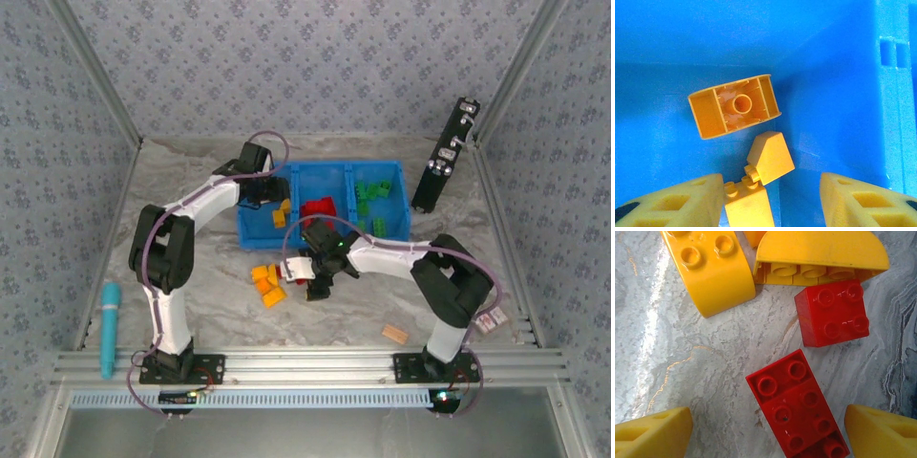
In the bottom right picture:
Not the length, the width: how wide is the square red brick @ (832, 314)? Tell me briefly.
I'd estimate 36 mm.
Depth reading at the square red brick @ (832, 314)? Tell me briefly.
Close to 96 mm.
